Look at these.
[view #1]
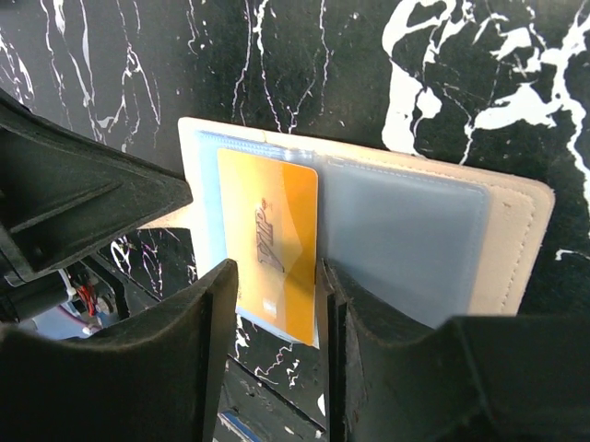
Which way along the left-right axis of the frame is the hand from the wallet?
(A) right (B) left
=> (B)
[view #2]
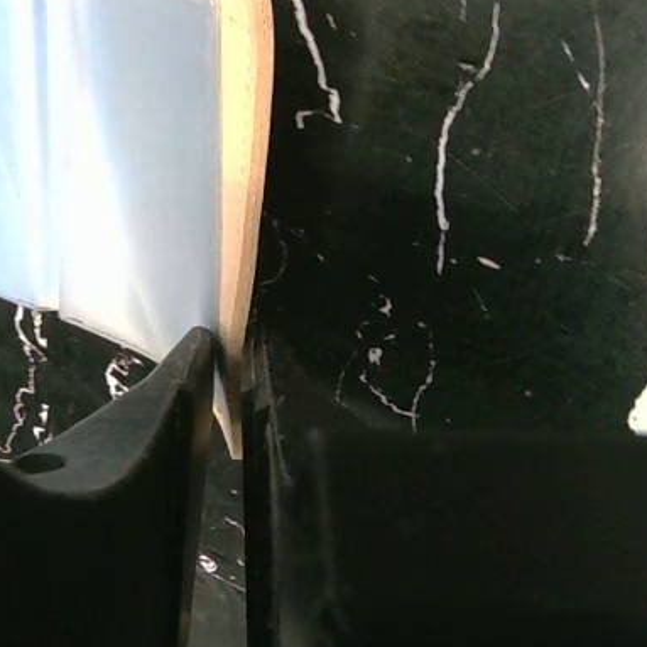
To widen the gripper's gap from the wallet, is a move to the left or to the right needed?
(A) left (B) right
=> (B)
